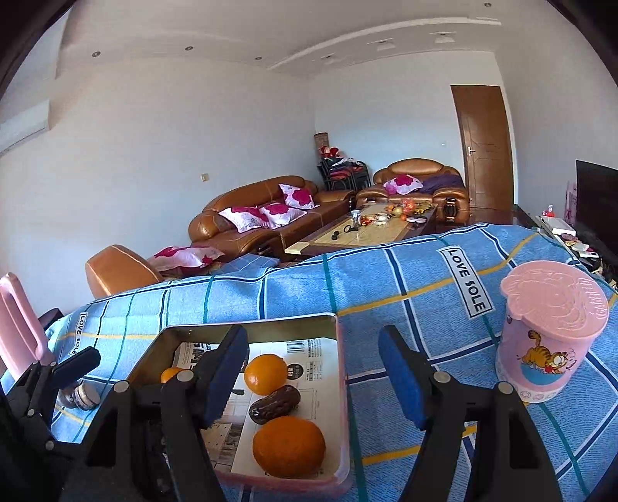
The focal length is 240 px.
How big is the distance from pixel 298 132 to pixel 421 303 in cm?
420.8

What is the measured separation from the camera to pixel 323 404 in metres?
0.172

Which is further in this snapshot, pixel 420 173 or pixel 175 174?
pixel 420 173

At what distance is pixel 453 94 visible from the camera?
101.63 inches

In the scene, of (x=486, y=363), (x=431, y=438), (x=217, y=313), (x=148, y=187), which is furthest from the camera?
(x=148, y=187)

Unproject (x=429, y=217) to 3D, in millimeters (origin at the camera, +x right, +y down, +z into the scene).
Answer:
(912, -370, 1647)

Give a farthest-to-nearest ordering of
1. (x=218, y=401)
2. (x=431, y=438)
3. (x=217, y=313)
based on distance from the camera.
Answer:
(x=217, y=313), (x=218, y=401), (x=431, y=438)

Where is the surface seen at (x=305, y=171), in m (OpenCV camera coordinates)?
(-0.108, -1.634, 3.892)

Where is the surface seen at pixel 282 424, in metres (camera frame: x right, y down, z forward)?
(-0.018, 0.101, 0.127)

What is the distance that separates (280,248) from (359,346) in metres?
1.936

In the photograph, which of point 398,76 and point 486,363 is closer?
point 486,363

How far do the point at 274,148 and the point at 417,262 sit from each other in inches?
141.36

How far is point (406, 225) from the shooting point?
1533 mm

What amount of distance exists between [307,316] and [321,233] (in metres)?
1.518

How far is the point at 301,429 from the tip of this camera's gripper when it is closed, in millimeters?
66

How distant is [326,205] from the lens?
9.763ft

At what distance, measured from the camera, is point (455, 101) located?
2.627 meters

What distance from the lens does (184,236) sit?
7.608 feet

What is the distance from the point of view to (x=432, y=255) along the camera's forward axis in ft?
0.836

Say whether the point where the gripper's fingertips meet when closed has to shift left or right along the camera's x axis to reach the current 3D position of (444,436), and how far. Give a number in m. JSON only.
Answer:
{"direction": "right", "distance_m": 0.038}

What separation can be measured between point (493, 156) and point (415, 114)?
1484 mm

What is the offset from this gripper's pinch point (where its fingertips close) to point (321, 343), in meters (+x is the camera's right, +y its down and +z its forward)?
(0.009, 0.041, 0.099)

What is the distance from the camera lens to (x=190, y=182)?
7.549ft

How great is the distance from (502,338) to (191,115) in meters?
3.133

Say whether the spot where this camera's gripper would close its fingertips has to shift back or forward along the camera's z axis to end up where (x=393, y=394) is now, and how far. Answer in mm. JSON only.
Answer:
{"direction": "forward", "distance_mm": 37}

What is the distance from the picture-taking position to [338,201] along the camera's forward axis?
10.255 feet

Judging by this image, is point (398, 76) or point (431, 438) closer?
point (431, 438)
